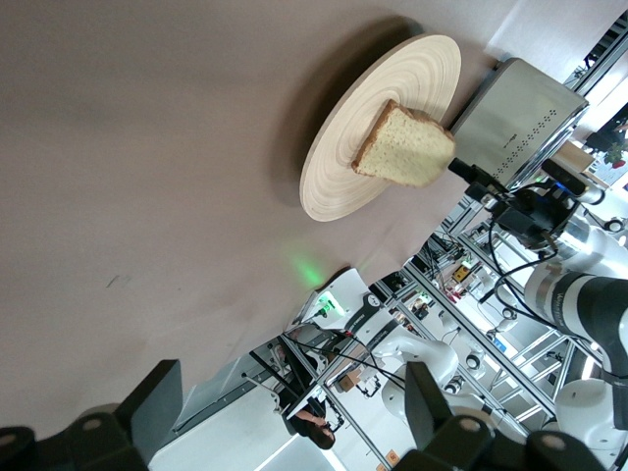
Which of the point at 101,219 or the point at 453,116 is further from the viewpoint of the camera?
the point at 453,116

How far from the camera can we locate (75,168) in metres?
0.30

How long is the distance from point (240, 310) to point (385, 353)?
0.42 metres

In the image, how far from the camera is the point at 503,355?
152.1 cm

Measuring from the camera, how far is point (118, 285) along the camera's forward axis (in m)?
0.44

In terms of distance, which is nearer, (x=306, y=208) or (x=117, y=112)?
(x=117, y=112)

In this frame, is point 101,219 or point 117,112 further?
point 101,219

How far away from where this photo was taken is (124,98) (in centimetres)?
28.8

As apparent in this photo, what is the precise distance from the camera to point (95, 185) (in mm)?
326

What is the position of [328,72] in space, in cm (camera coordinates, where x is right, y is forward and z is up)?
(1.2, 42.3, 18.7)

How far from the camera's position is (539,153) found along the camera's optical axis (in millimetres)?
714

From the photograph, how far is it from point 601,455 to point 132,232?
2.331 ft

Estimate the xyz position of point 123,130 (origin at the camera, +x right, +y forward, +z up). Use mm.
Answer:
(-157, 306, 89)

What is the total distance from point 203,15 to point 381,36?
0.770 ft

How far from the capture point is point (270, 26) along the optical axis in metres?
0.33

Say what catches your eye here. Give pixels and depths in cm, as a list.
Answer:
- tilted toast [402,147]: 60.3 cm
- plate [343,177]: 59.4 cm

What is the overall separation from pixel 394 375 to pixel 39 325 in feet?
2.46

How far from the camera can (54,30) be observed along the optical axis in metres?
0.23
